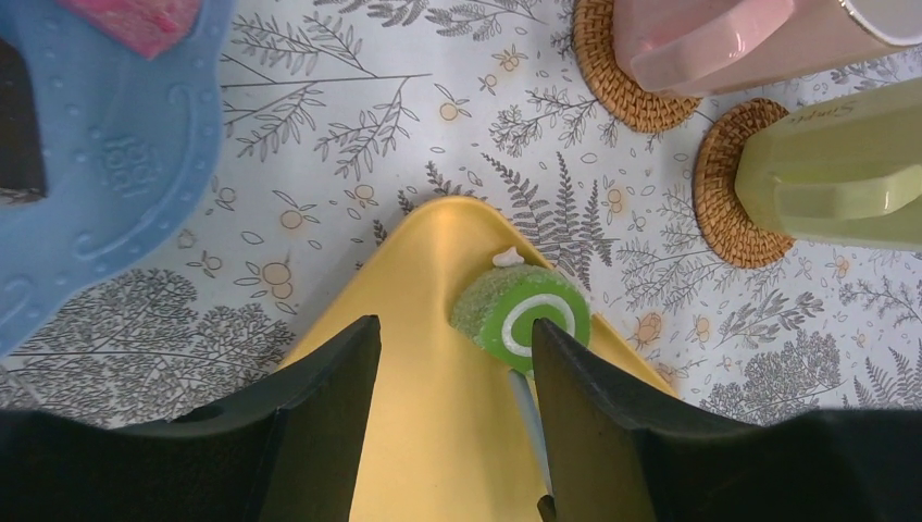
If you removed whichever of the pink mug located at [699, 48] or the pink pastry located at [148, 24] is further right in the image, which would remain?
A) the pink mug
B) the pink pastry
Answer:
B
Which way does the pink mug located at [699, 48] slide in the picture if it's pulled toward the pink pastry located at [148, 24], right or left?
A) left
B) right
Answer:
A
